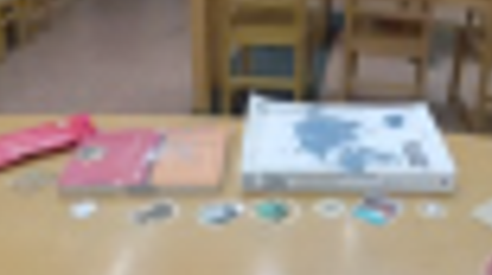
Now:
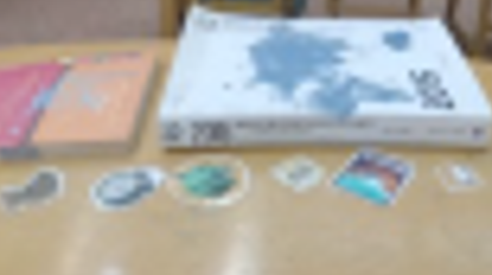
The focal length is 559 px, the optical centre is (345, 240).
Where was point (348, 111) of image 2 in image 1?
[360, 169]
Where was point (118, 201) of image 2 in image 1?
[215, 221]
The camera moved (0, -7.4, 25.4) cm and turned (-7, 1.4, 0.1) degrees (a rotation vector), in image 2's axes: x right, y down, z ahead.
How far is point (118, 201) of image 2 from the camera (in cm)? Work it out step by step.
Match in image 1: (215, 221)
Lens distortion: too large to triangulate
Depth ≈ 39.9 cm
